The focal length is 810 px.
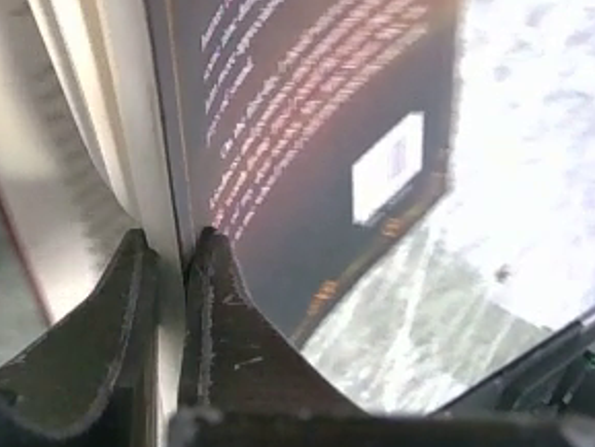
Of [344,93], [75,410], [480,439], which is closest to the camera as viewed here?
[480,439]

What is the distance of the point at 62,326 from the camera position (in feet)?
0.314

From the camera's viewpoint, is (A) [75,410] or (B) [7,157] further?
(B) [7,157]

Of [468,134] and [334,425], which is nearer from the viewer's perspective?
[334,425]

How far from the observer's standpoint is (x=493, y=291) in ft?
1.311

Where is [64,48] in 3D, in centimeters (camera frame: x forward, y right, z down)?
(13.5, -4.0, -3.0)

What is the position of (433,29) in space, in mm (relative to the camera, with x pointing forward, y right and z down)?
(224, 37, -54)

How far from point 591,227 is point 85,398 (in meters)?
0.457

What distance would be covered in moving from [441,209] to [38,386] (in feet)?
0.809

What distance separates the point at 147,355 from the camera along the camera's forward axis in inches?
3.48

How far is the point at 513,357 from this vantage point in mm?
482

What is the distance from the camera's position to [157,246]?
0.136m

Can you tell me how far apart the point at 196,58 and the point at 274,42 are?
0.025 m

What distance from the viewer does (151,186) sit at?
5.67 inches

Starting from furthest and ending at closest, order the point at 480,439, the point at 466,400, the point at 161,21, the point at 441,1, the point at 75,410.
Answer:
the point at 466,400
the point at 441,1
the point at 161,21
the point at 75,410
the point at 480,439

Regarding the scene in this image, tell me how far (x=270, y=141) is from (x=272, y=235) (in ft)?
0.091

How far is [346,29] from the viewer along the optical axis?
18.8cm

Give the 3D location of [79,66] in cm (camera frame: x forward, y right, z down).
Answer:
(13.6, -3.8, -2.7)

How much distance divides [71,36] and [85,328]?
0.060 metres

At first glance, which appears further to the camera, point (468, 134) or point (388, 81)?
point (468, 134)

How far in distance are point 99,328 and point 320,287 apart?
0.456 feet

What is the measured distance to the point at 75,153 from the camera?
0.158 metres

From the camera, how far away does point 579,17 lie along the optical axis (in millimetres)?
332
